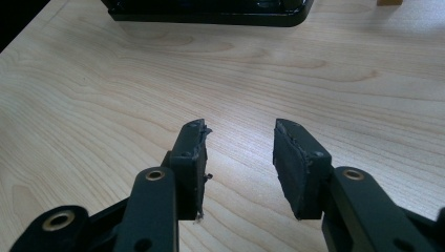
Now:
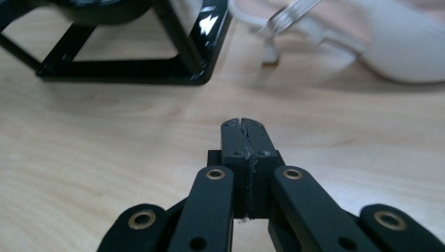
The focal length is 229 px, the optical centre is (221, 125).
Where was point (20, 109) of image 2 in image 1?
[93, 46]
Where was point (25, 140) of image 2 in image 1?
[98, 74]
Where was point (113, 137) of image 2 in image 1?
[188, 76]
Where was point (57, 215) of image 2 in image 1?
[130, 147]
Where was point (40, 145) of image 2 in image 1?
[112, 80]
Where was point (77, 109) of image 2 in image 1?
[149, 47]
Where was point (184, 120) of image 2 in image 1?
[271, 62]
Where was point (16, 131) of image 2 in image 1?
[90, 66]
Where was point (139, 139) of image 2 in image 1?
[217, 79]
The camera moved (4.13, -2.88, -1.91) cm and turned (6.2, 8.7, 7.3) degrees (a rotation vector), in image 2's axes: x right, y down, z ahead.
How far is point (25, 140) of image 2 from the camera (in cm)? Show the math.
Match in image 1: (98, 74)
Lens distortion: small
Without the rotation = (98, 74) rotated by (-6.2, -8.7, -7.3) degrees = (47, 115)
Shift in y = 115 - 140 = -25 px
Pixels from centre = 115 - 125 = -10 px
Depth = (focal length * move down - pixels from centre * move ahead) / shift = (229 * (-2.88) - (-10) * (-1.91)) / (-25) = (-659.52 - 19.1) / (-25) = -678.62 / (-25) = 27.1 cm
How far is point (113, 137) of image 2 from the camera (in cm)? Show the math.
Match in image 1: (188, 76)
Lens distortion: small
Without the rotation = (188, 76) rotated by (-6.2, -8.7, -7.3) degrees = (148, 107)
Shift in x = 148 - 113 = 35 px
Pixels from centre = 148 - 221 = -73 px
Depth = (focal length * move right - pixels from centre * move ahead) / shift = (229 * 4.13 - (-73) * (-1.91)) / 35 = (945.77 - 139.43) / 35 = 806.34 / 35 = 23.0 cm
